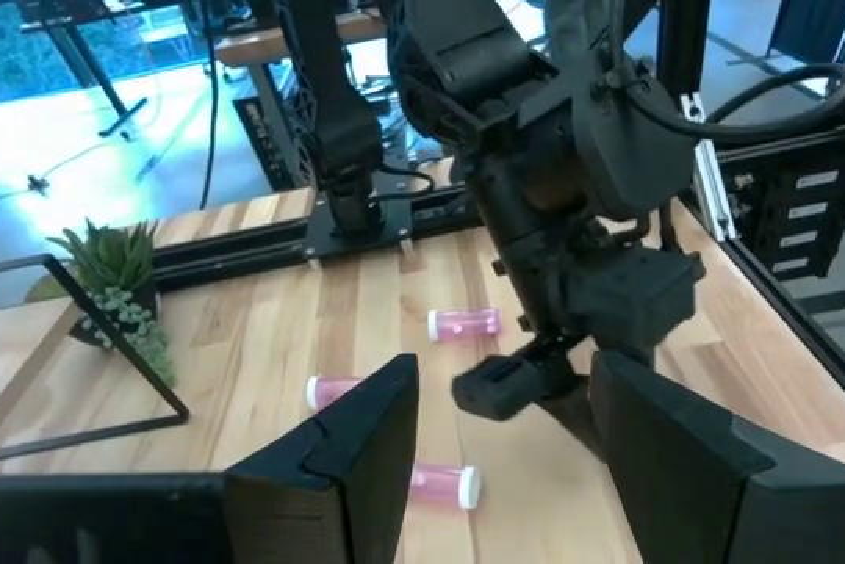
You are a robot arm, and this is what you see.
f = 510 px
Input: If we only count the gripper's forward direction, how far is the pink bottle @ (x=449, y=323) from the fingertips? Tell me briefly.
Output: Around 320 millimetres to go.
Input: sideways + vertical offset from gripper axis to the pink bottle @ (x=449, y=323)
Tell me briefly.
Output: It's 18 millimetres to the left and 131 millimetres down.
